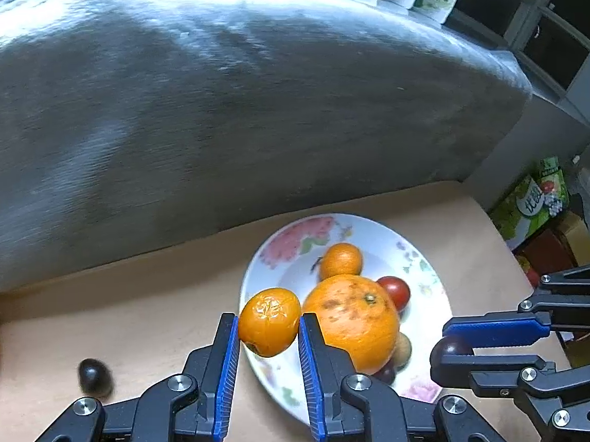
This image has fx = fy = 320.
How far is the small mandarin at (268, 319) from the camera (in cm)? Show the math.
Actual size ≈ 2.8 cm
Edges: (260, 357), (276, 287)
Size in the image = √((276 − 260)² + (357 − 287)²) = 72 px
Distance from the camera = focal length × actual size ÷ size in the image = 320 × 2.8 ÷ 72 = 12.4 cm
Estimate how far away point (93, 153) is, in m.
0.14
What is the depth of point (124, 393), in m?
0.18
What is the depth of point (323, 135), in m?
0.21
